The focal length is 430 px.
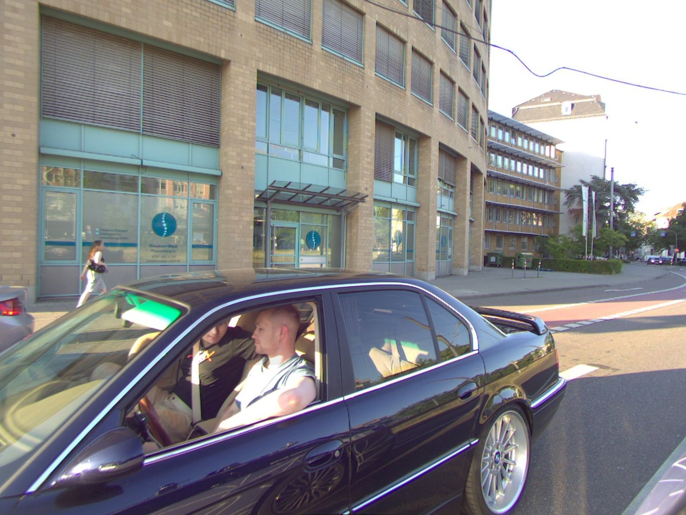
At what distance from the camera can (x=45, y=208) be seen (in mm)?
10775

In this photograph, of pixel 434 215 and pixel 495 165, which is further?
pixel 495 165

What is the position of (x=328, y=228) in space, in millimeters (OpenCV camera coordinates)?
(-573, -1060, 16431)

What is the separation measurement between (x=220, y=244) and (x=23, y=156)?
5.25 metres

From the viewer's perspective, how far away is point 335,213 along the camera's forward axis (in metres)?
16.7

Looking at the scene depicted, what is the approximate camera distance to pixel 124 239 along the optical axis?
11.9m

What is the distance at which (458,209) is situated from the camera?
83.6ft

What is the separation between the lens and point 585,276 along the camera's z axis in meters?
29.2

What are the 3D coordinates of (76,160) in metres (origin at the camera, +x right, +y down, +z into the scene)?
(-6.93, -2.42, 11.09)

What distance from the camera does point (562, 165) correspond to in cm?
6100

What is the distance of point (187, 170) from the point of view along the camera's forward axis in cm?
1276

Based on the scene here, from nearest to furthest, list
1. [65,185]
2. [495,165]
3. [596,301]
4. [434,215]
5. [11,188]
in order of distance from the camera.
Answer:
[11,188] < [65,185] < [596,301] < [434,215] < [495,165]

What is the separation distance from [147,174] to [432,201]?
13.2 metres

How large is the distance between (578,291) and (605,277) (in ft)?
39.9

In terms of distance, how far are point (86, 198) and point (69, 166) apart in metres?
0.86

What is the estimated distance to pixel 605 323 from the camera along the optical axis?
9.63 metres

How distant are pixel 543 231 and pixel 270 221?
144ft

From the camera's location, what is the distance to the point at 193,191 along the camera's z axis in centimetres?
1576

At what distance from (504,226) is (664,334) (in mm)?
43976

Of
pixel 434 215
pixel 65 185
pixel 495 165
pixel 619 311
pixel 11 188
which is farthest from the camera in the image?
pixel 495 165

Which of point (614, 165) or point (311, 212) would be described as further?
point (614, 165)

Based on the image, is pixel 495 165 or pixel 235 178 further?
pixel 495 165

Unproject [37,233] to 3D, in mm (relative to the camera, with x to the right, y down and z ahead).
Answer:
(-7555, -571, 10567)
